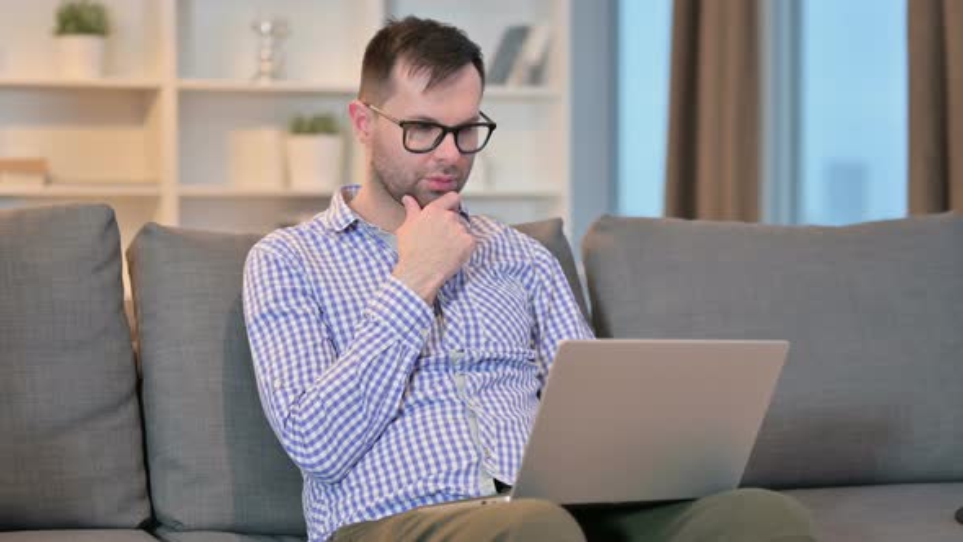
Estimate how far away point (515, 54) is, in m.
8.36
